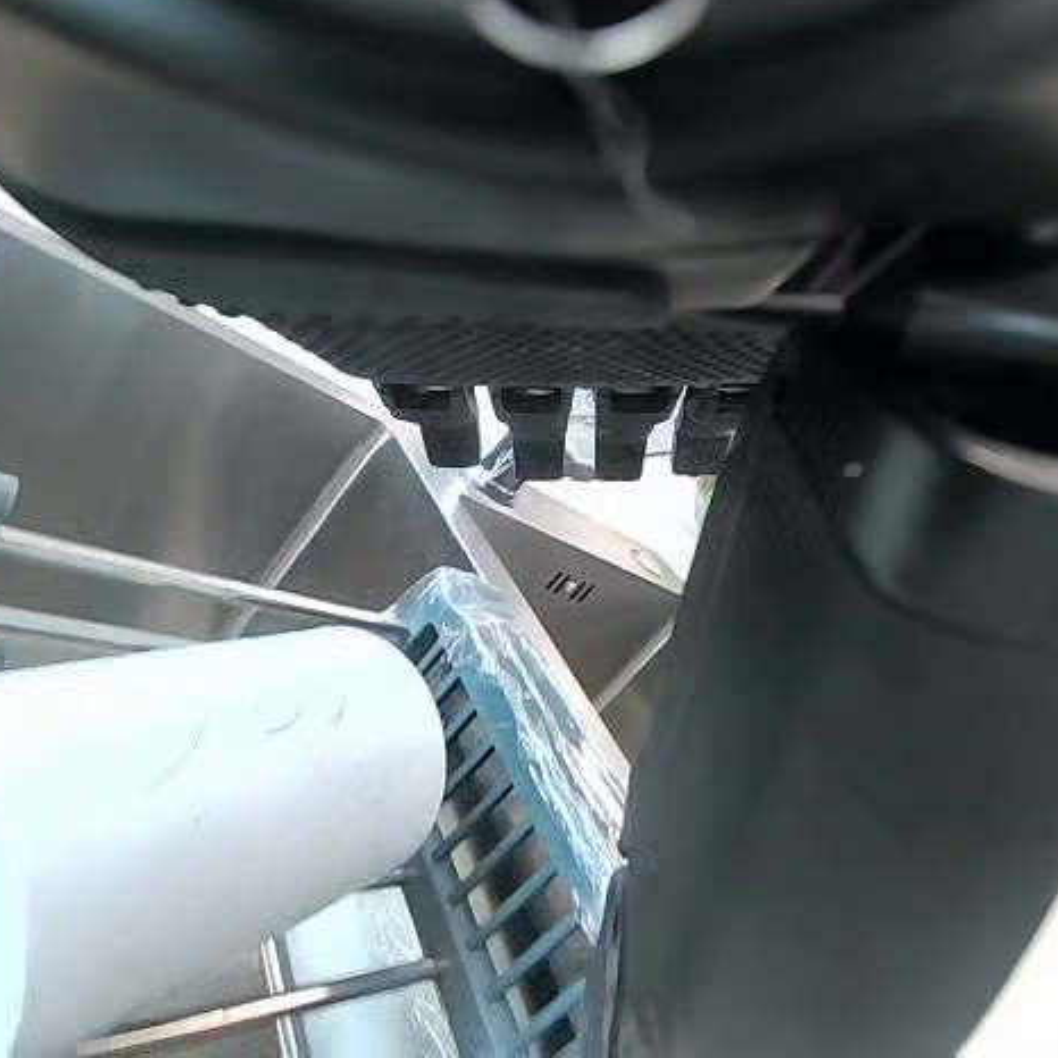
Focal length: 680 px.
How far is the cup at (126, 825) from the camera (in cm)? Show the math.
Physical size ≈ 6.7 cm
Opposite edges: (104, 660), (152, 1006)
Size in the image = √((152 − 104)² + (1006 − 660)²) = 349 px
Distance = focal length × physical size / size in the image = 680 × 6.7 / 349 = 13.1 cm
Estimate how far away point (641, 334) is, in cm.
6.6
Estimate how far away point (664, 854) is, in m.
0.071
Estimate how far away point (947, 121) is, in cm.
4.0
